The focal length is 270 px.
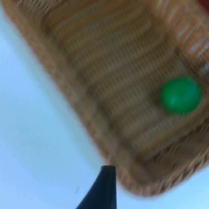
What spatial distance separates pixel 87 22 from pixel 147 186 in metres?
0.223

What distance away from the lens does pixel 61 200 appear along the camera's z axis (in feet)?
1.047

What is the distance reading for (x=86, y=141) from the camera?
334 mm

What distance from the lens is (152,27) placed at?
355mm

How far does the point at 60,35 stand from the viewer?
1.158 feet

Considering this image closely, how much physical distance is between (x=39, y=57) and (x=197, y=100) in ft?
0.631

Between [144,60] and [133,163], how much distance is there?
133mm

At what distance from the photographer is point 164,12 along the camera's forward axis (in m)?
0.343

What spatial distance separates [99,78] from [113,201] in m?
0.265

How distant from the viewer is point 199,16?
30.0cm

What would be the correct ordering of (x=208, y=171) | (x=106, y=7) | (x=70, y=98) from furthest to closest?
(x=106, y=7) → (x=208, y=171) → (x=70, y=98)

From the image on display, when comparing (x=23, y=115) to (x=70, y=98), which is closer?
(x=70, y=98)

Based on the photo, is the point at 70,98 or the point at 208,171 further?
the point at 208,171

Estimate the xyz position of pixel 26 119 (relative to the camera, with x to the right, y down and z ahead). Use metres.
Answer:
(-0.099, 0.019, 0.343)

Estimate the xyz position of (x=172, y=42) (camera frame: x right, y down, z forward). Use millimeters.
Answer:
(88, -80, 348)

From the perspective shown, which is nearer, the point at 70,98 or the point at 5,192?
the point at 70,98

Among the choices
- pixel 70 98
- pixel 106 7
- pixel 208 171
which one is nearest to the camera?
pixel 70 98

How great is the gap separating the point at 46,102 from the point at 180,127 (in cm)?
17.2

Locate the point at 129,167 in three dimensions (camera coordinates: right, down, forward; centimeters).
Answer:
(2.6, 6.6, 27.7)

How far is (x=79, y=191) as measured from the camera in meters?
0.321

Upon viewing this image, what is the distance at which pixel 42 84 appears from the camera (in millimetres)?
353

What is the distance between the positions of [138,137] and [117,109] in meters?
0.043

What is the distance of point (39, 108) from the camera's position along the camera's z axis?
346mm
